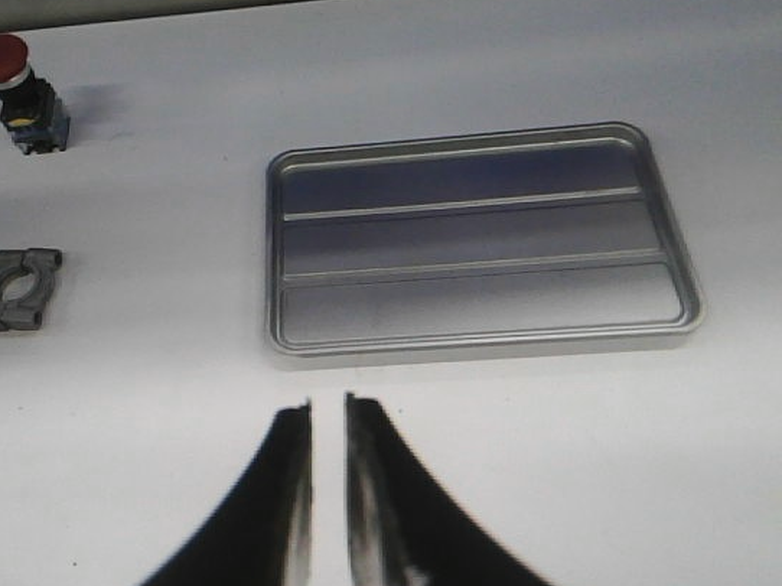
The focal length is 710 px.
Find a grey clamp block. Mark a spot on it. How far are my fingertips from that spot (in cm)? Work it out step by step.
Where the fingertips would meet: pixel (333, 457), depth ~ 11.7 cm
Grey clamp block: pixel (20, 313), depth ~ 41.3 cm
Ahead = object depth - fingertip depth = 41.3 - 11.7 = 29.6 cm
Right of the fingertips ~ -17.3 cm
Down from the fingertips ~ -0.2 cm
Straight-line distance = sqrt(ahead**2 + right**2 + down**2) = sqrt(29.6**2 + (-17.3)**2 + (-0.2)**2) = 34.3 cm
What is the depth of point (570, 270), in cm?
39.8
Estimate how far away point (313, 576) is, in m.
0.333
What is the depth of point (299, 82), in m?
0.502
